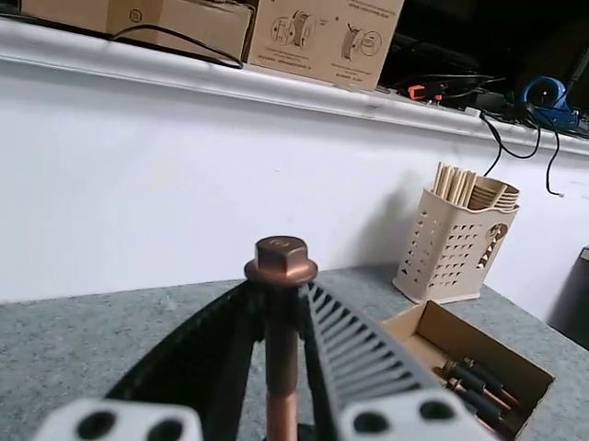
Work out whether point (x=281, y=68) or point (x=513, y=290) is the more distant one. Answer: Point (x=513, y=290).
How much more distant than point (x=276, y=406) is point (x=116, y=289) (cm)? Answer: 34.4 cm.
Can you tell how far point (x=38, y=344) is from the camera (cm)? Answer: 37.6 cm.
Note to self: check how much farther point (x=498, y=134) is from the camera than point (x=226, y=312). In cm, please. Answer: 51.1 cm.
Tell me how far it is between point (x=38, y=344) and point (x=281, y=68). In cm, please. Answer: 39.1 cm.
